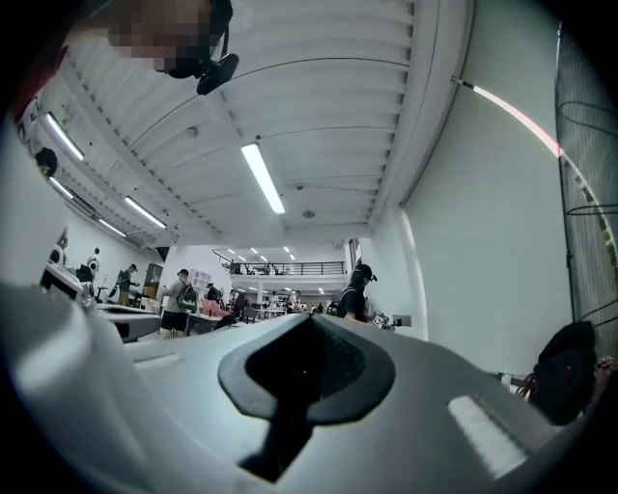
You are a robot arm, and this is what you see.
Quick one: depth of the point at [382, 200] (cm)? 215.7
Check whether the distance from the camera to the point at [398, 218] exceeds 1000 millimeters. Yes
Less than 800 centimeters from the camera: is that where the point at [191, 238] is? Yes
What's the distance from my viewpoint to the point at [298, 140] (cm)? 152.4
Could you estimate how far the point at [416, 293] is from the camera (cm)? 147.6
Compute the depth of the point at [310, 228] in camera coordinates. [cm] 333.0
